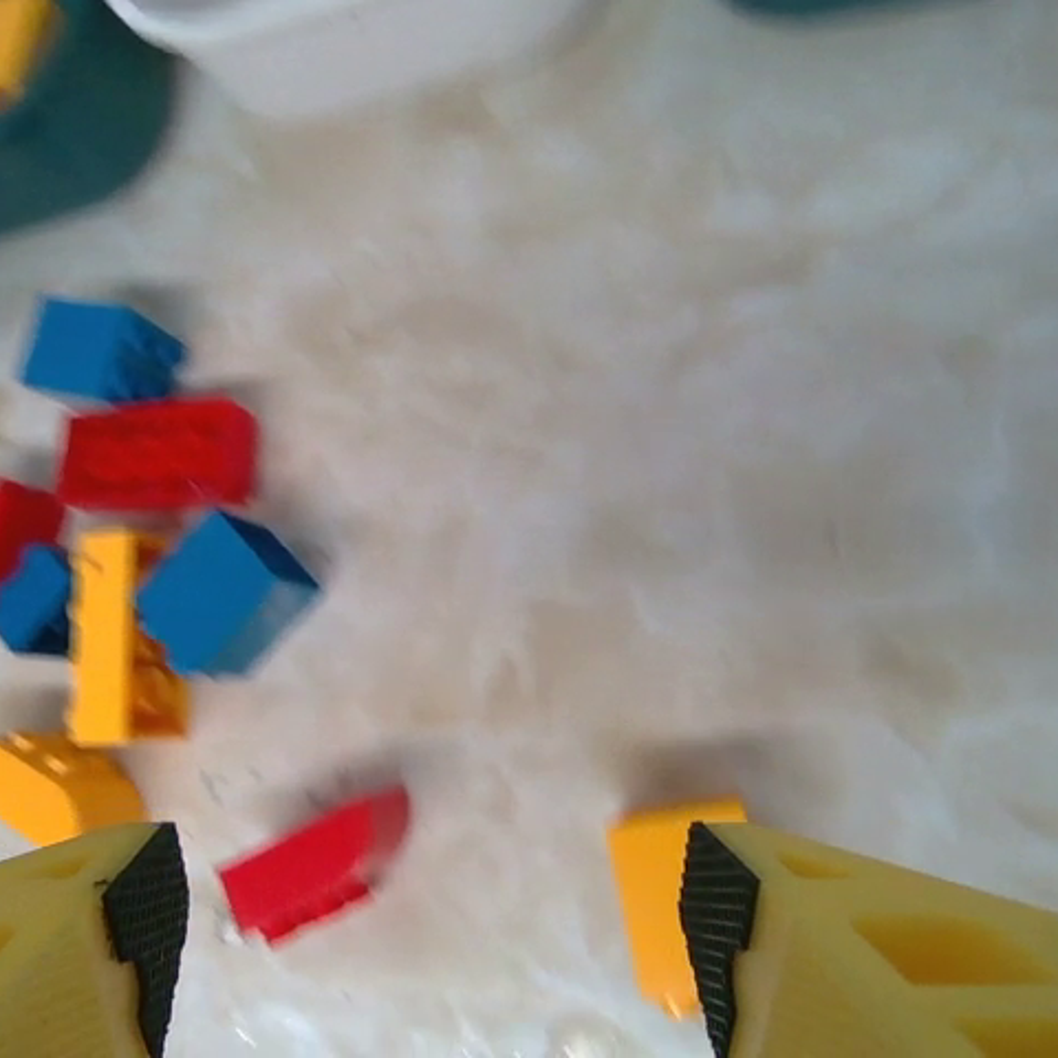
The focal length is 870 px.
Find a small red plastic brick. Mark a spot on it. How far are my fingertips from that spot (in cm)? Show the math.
Where the fingertips would meet: at (436, 865), depth ≈ 9.3 cm
Small red plastic brick: at (314, 865), depth ≈ 22.3 cm
Forward = object depth - fingertip depth = 22.3 - 9.3 = 13.0 cm
Right of the fingertips ≈ -3.1 cm
Down from the fingertips ≈ 4.9 cm
Distance = √(forward² + right² + down²) = √(13.0² + (-3.1)² + 4.9²) = 14.2 cm
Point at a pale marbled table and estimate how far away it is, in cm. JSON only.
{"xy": [783, 441], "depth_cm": 23.3}
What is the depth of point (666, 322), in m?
0.250
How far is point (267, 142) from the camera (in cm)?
31.4
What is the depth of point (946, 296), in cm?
22.6
